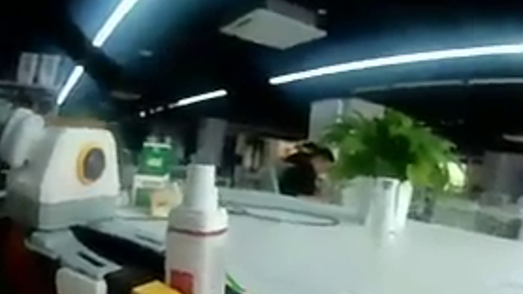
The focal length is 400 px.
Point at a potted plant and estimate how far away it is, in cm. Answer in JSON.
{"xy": [388, 146], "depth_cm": 95.6}
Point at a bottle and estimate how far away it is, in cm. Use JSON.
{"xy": [194, 249], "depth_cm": 20.2}
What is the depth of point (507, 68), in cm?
407.9
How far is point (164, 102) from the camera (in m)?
5.295
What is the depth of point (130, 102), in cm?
522.3
